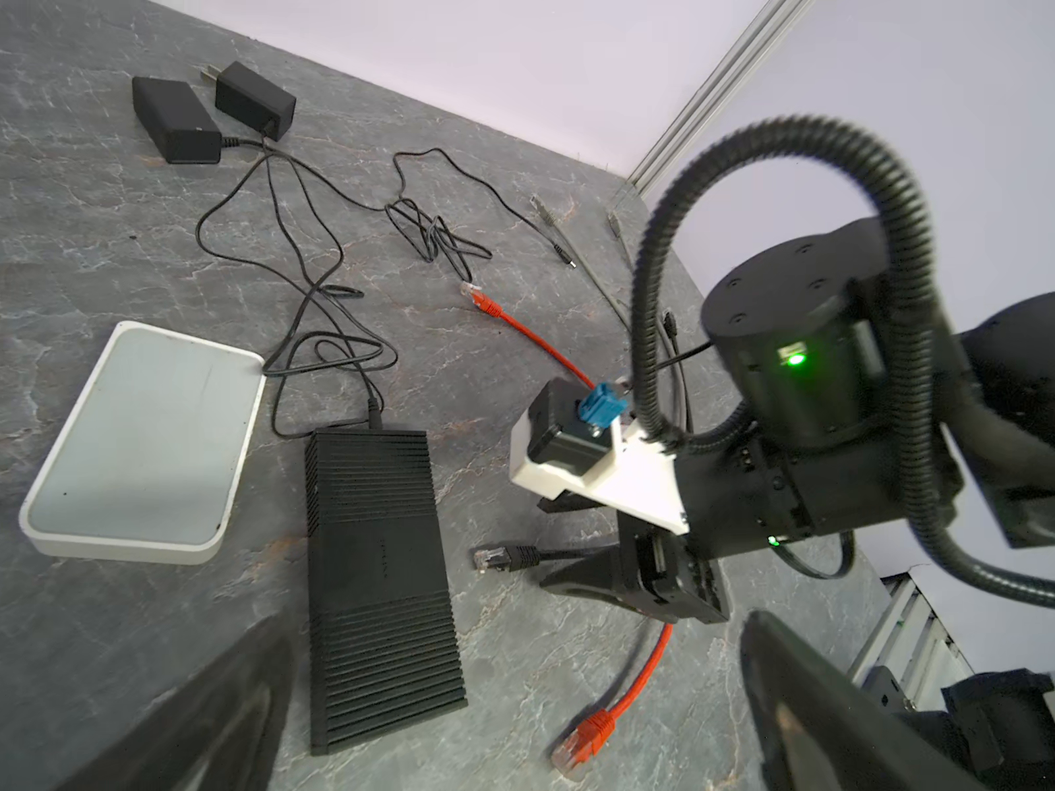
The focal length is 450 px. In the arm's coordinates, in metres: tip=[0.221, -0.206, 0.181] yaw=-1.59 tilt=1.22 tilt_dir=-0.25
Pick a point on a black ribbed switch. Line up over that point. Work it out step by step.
Black ribbed switch: at (376, 588)
Where the gripper would land: (325, 717)
Error right in the picture ≈ 0.012 m
Error up in the picture ≈ 0.049 m
Picture right, in the arm's axes = (cos(yaw), sin(yaw)) = (cos(-1.59), sin(-1.59)) = (-0.019, -1.000)
Picture up, in the arm's axes = (-sin(yaw), cos(yaw)) = (1.000, -0.019)
Move = error right × picture right + error up × picture up = 0.012 × (-0.019, -1.000) + 0.049 × (1.000, -0.019) = (0.049, -0.013) m
Target = tip + move = (0.221, -0.206) + (0.049, -0.013) = (0.270, -0.219) m
Distance to move = √(0.049² + (-0.013)²) = 0.051 m
Lined up to begin with (within 0.02 m)? 0.051 ≥ 0.02, so no
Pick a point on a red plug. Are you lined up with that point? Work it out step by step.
Red plug: at (585, 740)
Where the gripper would land: (325, 717)
Error right in the picture ≈ 0.150 m
Error up in the picture ≈ -0.005 m
Picture right, in the arm's axes = (cos(yaw), sin(yaw)) = (cos(-1.59), sin(-1.59)) = (-0.019, -1.000)
Picture up, in the arm's axes = (-sin(yaw), cos(yaw)) = (1.000, -0.019)
Move = error right × picture right + error up × picture up = 0.150 × (-0.019, -1.000) + (-0.005) × (1.000, -0.019) = (-0.008, -0.150) m
Target = tip + move = (0.221, -0.206) + (-0.008, -0.150) = (0.213, -0.356) m
Distance to move = √((-0.008)² + (-0.150)²) = 0.150 m
Lined up (within 0.02 m)? 0.150 ≥ 0.02, so no
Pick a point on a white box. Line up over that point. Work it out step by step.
White box: at (147, 439)
Where the gripper would land: (325, 717)
Error right in the picture ≈ -0.104 m
Error up in the picture ≈ 0.095 m
Picture right, in the arm's axes = (cos(yaw), sin(yaw)) = (cos(-1.59), sin(-1.59)) = (-0.019, -1.000)
Picture up, in the arm's axes = (-sin(yaw), cos(yaw)) = (1.000, -0.019)
Move = error right × picture right + error up × picture up = -0.104 × (-0.019, -1.000) + 0.095 × (1.000, -0.019) = (0.097, 0.102) m
Target = tip + move = (0.221, -0.206) + (0.097, 0.102) = (0.318, -0.104) m
Distance to move = √(0.097² + 0.102²) = 0.141 m
Lined up to begin with (within 0.02 m)? 0.141 ≥ 0.02, so no
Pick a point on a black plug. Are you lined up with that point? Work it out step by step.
Black plug: at (500, 556)
Where the gripper would land: (325, 717)
Error right in the picture ≈ 0.091 m
Error up in the picture ≈ 0.083 m
Picture right, in the arm's axes = (cos(yaw), sin(yaw)) = (cos(-1.59), sin(-1.59)) = (-0.019, -1.000)
Picture up, in the arm's axes = (-sin(yaw), cos(yaw)) = (1.000, -0.019)
Move = error right × picture right + error up × picture up = 0.091 × (-0.019, -1.000) + 0.083 × (1.000, -0.019) = (0.081, -0.093) m
Target = tip + move = (0.221, -0.206) + (0.081, -0.093) = (0.302, -0.299) m
Distance to move = √(0.081² + (-0.093)²) = 0.123 m
Lined up (within 0.02 m)? 0.123 ≥ 0.02, so no
